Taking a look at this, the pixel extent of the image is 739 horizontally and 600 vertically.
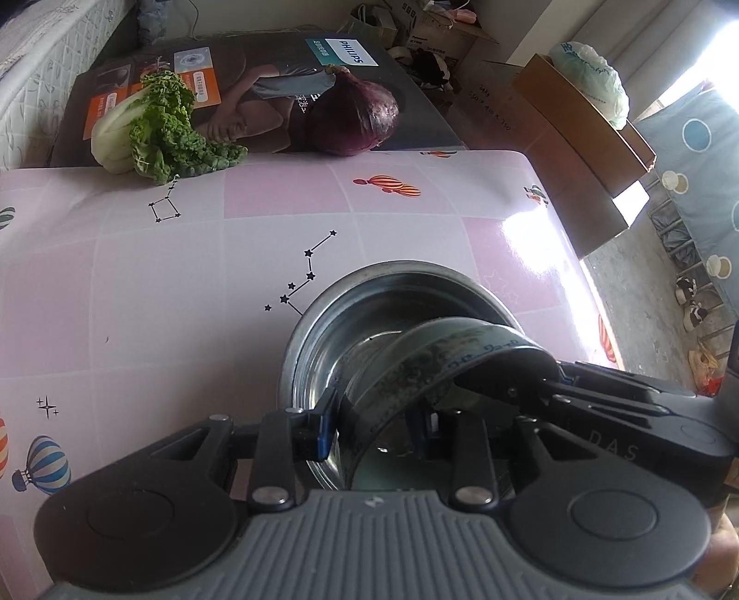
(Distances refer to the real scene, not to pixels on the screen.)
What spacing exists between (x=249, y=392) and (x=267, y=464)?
0.144 meters

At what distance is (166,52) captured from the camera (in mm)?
352

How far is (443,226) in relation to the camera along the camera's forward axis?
11.69 inches

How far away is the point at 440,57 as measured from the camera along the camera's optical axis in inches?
42.18

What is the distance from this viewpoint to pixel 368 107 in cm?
30.1

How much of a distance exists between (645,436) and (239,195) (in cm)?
29.9

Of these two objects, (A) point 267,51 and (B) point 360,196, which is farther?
(A) point 267,51

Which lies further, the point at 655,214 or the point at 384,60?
the point at 655,214

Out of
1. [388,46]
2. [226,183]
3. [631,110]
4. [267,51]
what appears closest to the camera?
[226,183]

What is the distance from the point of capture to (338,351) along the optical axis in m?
0.201

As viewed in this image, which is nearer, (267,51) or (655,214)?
(267,51)

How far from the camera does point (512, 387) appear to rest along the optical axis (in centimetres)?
14.4

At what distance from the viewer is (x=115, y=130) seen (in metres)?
0.220

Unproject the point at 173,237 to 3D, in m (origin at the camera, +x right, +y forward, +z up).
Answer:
(-0.146, 0.219, 0.057)

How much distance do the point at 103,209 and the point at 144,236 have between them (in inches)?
2.53

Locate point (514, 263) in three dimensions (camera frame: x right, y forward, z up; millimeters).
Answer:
(139, 314, 50)

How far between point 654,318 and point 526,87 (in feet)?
4.292

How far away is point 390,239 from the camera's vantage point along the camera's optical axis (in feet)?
0.896

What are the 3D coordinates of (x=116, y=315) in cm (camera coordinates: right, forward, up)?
(-17.4, 18.8, 0.0)

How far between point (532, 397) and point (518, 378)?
0.011m

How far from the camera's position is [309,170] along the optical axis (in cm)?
30.4

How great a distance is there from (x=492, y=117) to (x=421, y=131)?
520 millimetres

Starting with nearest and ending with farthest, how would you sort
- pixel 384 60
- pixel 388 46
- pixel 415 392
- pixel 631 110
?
1. pixel 415 392
2. pixel 384 60
3. pixel 631 110
4. pixel 388 46
